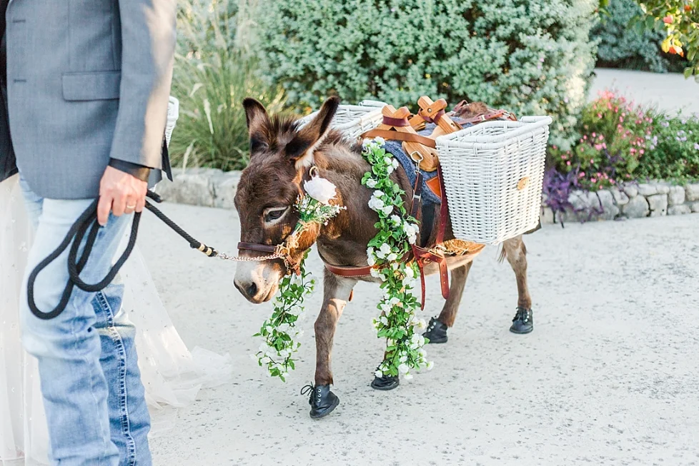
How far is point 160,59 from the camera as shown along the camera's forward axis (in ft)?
7.38

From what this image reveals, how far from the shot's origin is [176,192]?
24.1ft

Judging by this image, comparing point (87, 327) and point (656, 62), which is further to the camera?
point (656, 62)

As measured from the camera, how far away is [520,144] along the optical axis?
3.36 meters

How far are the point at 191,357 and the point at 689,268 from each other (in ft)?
11.0

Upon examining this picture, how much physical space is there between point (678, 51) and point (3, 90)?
5.35 meters

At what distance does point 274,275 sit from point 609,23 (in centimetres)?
1181

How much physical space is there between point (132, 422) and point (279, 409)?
0.97 meters

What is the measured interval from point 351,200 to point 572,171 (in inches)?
151

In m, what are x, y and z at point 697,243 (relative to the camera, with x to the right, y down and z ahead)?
(2.57, 0.08, 5.66)

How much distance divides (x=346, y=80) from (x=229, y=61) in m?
1.83

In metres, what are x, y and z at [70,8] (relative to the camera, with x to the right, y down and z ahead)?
(-0.82, -0.66, 2.26)

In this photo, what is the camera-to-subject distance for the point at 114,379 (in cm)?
263

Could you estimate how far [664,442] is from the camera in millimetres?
3102

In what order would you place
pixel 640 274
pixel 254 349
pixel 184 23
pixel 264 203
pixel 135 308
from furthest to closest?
pixel 184 23 > pixel 640 274 > pixel 254 349 > pixel 135 308 > pixel 264 203

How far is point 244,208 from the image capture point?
9.43ft

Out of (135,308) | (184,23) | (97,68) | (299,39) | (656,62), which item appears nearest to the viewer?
(97,68)

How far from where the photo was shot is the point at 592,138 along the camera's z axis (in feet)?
21.5

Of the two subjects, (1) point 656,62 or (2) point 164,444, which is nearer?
(2) point 164,444

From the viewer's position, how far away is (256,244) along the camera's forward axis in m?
2.87

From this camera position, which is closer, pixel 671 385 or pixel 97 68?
pixel 97 68

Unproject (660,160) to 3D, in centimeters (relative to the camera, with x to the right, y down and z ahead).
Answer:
(273, -64, 676)

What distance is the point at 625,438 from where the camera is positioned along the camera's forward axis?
315 cm
